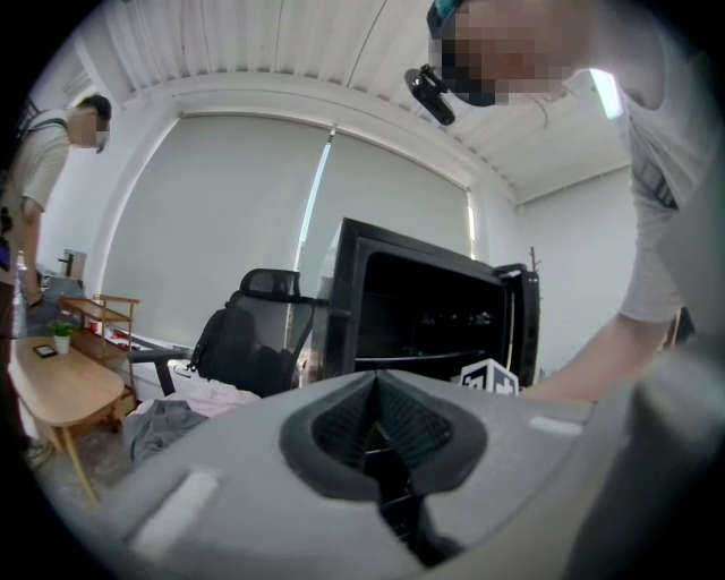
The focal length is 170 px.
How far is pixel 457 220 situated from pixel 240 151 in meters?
2.11

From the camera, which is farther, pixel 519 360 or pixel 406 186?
pixel 406 186

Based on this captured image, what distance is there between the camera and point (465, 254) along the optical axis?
1.65m

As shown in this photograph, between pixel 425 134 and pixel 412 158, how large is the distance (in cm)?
27.1

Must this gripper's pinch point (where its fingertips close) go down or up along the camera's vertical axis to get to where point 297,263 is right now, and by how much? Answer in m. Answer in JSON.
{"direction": "up", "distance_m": 0.224}

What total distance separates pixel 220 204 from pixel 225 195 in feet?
0.26

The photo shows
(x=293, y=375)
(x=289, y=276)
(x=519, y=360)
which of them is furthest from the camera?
(x=289, y=276)

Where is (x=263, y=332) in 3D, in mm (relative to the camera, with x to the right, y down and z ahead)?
(-502, 211, 728)

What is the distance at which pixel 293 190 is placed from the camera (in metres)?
1.10

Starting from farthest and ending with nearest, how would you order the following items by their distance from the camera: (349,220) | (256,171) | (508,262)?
(508,262) → (256,171) → (349,220)

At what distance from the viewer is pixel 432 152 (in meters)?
1.39

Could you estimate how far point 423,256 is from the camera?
8.84 inches

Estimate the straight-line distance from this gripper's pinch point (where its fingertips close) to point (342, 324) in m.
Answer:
0.08

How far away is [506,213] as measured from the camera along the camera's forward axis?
1784 mm

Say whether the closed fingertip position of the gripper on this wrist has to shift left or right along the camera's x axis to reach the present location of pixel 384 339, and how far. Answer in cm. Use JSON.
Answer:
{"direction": "right", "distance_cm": 4.1}

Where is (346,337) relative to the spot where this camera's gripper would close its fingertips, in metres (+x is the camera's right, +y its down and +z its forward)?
(-0.032, -0.001, 0.067)

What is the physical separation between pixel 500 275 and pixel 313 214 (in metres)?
1.19

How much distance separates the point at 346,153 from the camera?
124.8 centimetres

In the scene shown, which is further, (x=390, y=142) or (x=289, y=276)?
(x=390, y=142)

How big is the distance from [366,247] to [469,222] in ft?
6.69

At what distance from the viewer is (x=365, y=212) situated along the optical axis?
1276 millimetres

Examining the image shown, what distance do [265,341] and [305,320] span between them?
222 millimetres

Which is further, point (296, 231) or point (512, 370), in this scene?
point (296, 231)

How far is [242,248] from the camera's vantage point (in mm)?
969

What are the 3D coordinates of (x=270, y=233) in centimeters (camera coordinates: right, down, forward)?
(-67.0, -37.2, 104.3)

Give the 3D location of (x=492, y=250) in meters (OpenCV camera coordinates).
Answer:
(1.312, -0.398, 1.563)

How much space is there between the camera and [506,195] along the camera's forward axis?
1.77 meters
